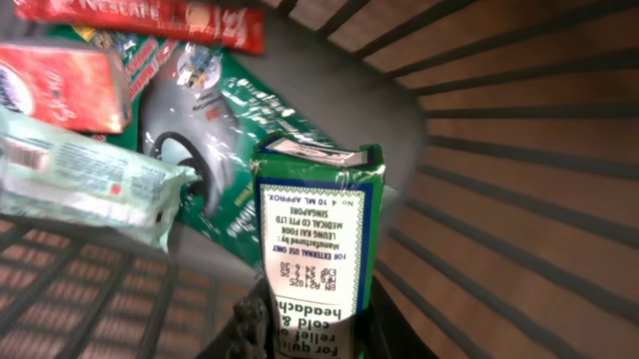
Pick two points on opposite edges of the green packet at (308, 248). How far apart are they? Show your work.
True span ≈ 2.6 cm
Edge pixels: (260, 243), (374, 256)
Apparent span = √((374 - 260)² + (256 - 243)²) = 115 px
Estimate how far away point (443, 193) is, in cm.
28.1
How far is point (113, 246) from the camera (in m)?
0.245
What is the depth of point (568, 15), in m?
0.142
